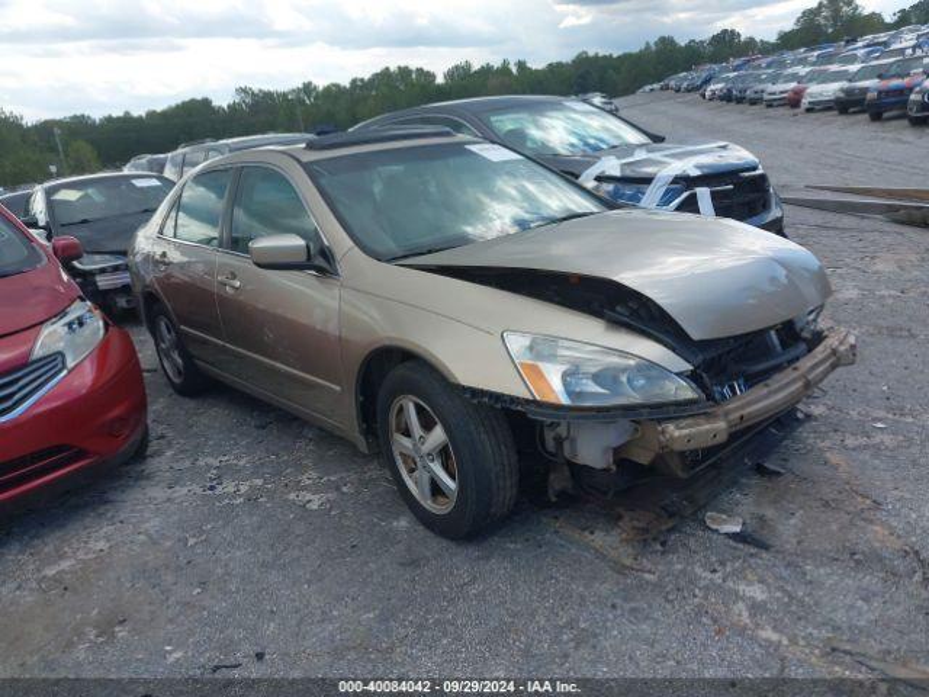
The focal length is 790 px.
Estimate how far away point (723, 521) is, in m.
3.16
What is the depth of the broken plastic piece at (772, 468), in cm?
349.8
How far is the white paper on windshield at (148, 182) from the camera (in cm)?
968.4
